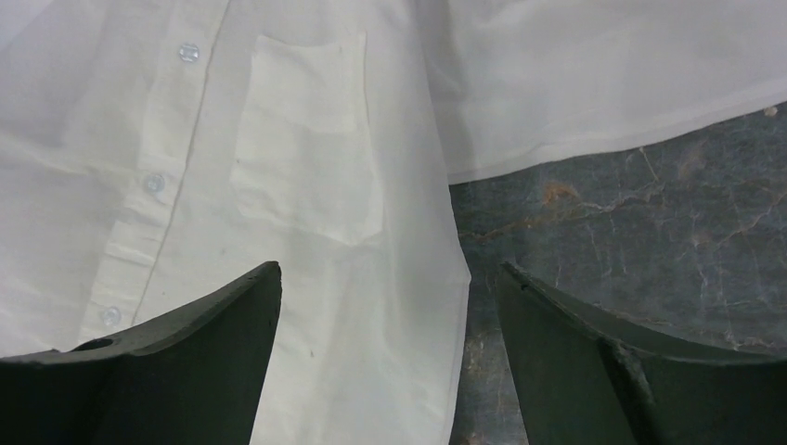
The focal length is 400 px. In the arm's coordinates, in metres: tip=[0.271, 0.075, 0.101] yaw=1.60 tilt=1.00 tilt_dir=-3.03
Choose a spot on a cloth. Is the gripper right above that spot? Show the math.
Cloth: pixel (220, 141)
Where the gripper would land: (408, 268)
Error right in the picture ≈ -0.121 m
Error up in the picture ≈ 0.082 m
Picture right, in the arm's axes = (cos(yaw), sin(yaw)) = (cos(1.60), sin(1.60)) = (-0.029, 1.000)
Picture up, in the arm's axes = (-sin(yaw), cos(yaw)) = (-1.000, -0.029)
Move = error right × picture right + error up × picture up = -0.121 × (-0.029, 1.000) + 0.082 × (-1.000, -0.029) = (-0.078, -0.123) m
Target = tip + move = (0.271, 0.075) + (-0.078, -0.123) = (0.193, -0.048) m
Distance to move = √((-0.078)² + (-0.123)²) = 0.146 m
Lined up (within 0.02 m)? 0.146 ≥ 0.02, so no
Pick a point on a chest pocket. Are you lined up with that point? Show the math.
Chest pocket: pixel (304, 181)
Where the gripper would land: (408, 268)
Error right in the picture ≈ -0.063 m
Error up in the picture ≈ 0.054 m
Picture right, in the arm's axes = (cos(yaw), sin(yaw)) = (cos(1.60), sin(1.60)) = (-0.029, 1.000)
Picture up, in the arm's axes = (-sin(yaw), cos(yaw)) = (-1.000, -0.029)
Move = error right × picture right + error up × picture up = -0.063 × (-0.029, 1.000) + 0.054 × (-1.000, -0.029) = (-0.052, -0.065) m
Target = tip + move = (0.271, 0.075) + (-0.052, -0.065) = (0.219, 0.010) m
Distance to move = √((-0.052)² + (-0.065)²) = 0.083 m
Lined up (within 0.02 m)? 0.083 ≥ 0.02, so no
